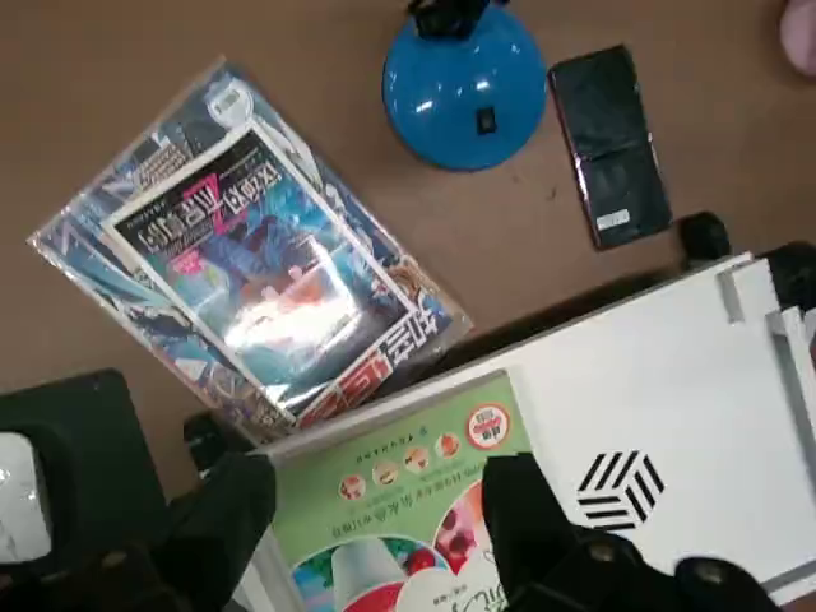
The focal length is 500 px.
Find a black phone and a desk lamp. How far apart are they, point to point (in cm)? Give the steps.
Black phone: pixel (596, 89), depth ≈ 42.9 cm
Desk lamp: pixel (463, 75), depth ≈ 41.6 cm
Difference in the image plane ≈ 11.8 cm
Depth difference = 42.9 − 41.6 = 1.3 cm
Distance = √(difference in the image plane² + depth difference²) = √(11.8² + 1.3²) = 11.9 cm
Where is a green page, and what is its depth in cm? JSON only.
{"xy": [380, 532], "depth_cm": 31.1}
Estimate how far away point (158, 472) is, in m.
0.428
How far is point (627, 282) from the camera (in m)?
0.458
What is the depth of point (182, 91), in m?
0.394
